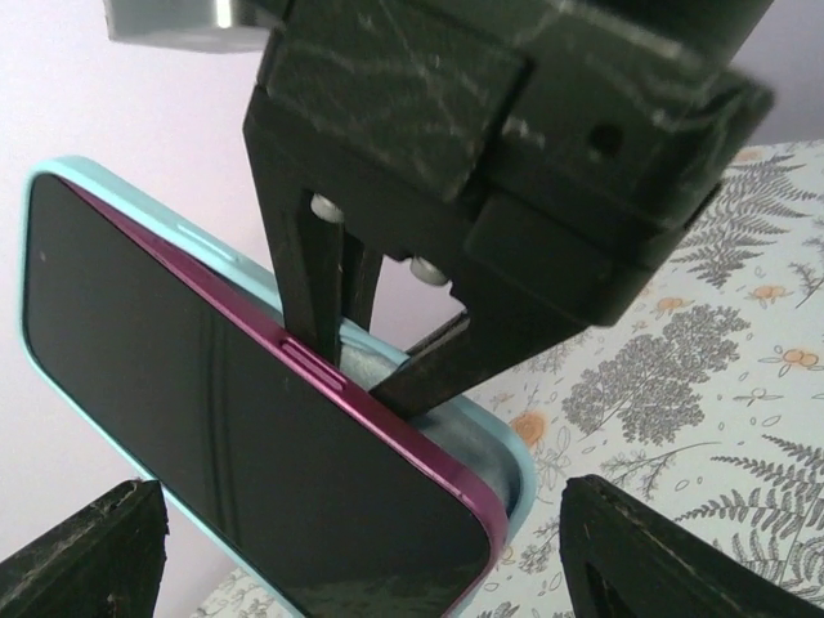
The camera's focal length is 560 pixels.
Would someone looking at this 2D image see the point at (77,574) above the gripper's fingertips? no
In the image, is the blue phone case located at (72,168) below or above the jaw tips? above
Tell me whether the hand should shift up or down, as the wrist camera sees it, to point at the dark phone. down
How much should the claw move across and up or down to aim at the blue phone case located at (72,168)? 7.3 cm left / 4.4 cm up
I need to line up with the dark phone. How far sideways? 0.2 cm left
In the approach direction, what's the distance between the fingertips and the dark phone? about 2.1 cm
